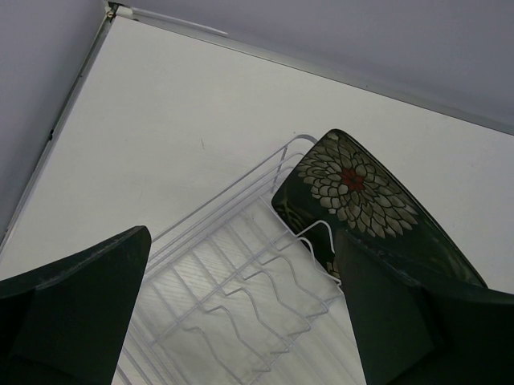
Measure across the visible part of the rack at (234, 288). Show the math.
True size ≈ 21.6 cm
Opposite edges: (187, 216), (285, 353)
Apparent size = sqrt((285 - 187)^2 + (353 - 216)^2) = 168 px
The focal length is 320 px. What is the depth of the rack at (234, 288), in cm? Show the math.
Depth = focal length * true size / apparent size = 320 * 21.6 / 168 = 41.1 cm
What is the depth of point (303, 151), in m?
0.493
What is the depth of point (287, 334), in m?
0.400
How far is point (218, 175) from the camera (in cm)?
45.3
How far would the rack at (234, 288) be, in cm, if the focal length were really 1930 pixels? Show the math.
Depth = focal length * true size / apparent size = 1930 * 21.6 / 168 = 248.1 cm
